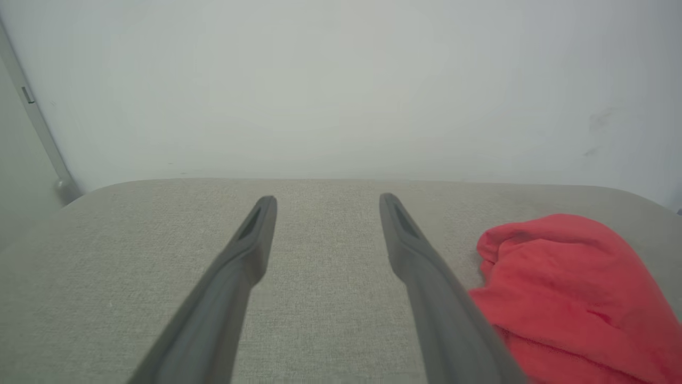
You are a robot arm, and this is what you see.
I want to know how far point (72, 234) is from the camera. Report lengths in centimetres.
31.5cm

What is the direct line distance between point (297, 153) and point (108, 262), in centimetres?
43.4cm

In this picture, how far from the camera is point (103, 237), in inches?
12.2in

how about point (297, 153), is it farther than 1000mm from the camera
no

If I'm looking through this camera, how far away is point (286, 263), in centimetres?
28.3cm

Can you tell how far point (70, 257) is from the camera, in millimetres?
279mm

